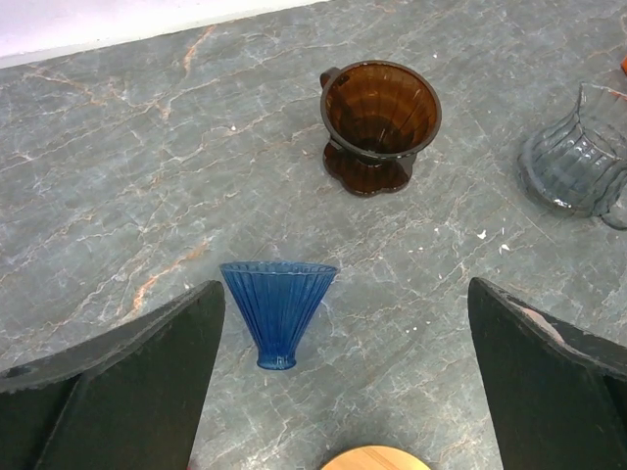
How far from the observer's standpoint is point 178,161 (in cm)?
43.6

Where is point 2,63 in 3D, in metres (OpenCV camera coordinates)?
(-0.333, -0.185, 0.483)

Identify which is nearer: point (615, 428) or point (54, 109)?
point (615, 428)

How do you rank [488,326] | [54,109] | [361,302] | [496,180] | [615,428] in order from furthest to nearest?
[54,109], [496,180], [361,302], [488,326], [615,428]

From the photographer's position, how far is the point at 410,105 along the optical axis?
15.39 inches

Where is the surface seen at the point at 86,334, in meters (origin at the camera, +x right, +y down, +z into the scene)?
(-0.189, 0.083, 0.370)

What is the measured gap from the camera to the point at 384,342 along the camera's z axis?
367 millimetres

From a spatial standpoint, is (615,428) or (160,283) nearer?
(615,428)

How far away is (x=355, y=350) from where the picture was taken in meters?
0.365

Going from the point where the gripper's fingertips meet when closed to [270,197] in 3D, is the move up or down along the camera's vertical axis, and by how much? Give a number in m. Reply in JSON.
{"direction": "up", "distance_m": 0.056}

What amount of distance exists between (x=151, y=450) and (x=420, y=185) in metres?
0.375

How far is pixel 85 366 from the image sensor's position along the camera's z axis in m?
0.080

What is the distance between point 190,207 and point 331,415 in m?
0.230

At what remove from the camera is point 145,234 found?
0.406 metres

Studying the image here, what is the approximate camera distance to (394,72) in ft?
1.264

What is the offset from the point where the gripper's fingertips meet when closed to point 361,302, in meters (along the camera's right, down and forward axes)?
(0.033, 0.042, 0.232)

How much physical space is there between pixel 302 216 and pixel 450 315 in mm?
167

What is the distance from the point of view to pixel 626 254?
1.310 feet

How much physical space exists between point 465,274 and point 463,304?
0.094 feet

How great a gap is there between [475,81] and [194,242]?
14.24 inches

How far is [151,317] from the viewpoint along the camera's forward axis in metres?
0.111

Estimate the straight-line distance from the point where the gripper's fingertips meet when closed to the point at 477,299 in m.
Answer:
0.045

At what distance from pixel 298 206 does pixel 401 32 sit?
0.267 metres

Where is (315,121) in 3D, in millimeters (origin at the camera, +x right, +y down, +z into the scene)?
(3, -121, 457)

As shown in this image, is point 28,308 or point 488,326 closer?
point 488,326

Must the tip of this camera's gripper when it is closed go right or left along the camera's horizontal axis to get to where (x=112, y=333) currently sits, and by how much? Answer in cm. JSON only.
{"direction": "left", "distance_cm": 5.6}

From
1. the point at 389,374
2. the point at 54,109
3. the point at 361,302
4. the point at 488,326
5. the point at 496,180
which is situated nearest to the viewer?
the point at 488,326
